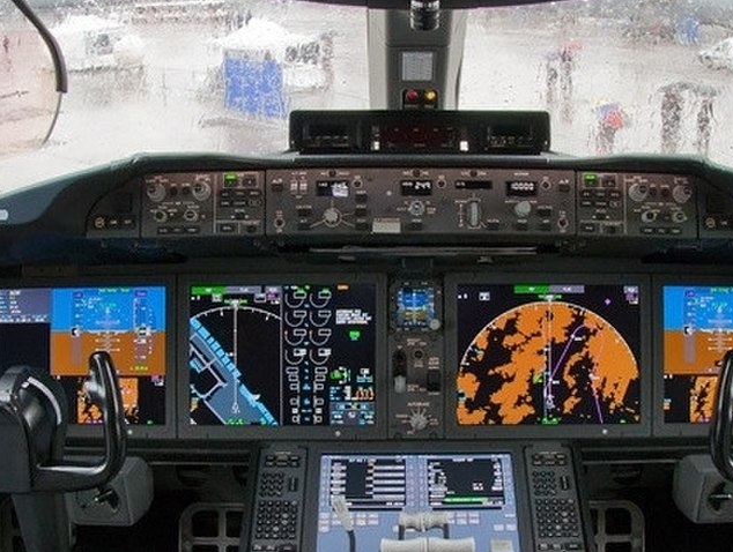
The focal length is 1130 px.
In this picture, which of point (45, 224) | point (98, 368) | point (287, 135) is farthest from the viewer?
point (287, 135)

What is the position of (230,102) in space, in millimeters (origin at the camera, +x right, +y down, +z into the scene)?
(-422, -538, 3625)

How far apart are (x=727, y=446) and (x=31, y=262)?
76.3 inches

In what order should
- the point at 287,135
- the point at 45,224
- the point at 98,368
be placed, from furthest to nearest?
the point at 287,135
the point at 45,224
the point at 98,368

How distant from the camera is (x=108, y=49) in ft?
11.4

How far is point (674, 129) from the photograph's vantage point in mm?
3592

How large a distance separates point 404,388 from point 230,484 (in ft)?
2.26

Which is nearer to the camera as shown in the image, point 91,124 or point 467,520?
point 467,520

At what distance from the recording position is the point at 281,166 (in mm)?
3026

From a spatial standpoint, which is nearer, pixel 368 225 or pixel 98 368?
pixel 98 368

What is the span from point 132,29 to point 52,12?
26 centimetres

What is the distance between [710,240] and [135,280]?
1.57m

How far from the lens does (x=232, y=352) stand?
10.4 feet

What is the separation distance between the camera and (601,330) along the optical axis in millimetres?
3137

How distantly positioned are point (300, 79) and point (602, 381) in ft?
4.54

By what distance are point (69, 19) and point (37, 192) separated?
2.35ft

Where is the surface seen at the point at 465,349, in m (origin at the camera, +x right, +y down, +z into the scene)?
(0.28, 0.21, 3.16)

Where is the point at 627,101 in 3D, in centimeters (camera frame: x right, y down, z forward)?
(82, -54, 359)

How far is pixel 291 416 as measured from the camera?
3.16 m

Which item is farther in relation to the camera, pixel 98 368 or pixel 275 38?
pixel 275 38

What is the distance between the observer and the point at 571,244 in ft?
9.96

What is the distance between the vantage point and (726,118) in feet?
11.5

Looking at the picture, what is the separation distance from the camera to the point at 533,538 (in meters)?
2.95
